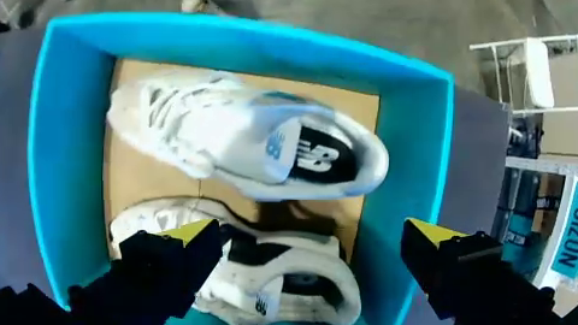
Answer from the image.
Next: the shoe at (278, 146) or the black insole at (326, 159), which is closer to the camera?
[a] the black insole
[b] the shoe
b
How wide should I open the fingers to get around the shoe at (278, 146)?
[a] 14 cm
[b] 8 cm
b
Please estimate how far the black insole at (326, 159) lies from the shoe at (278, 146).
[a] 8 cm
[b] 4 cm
a
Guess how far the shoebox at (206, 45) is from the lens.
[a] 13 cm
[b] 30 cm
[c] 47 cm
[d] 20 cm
d
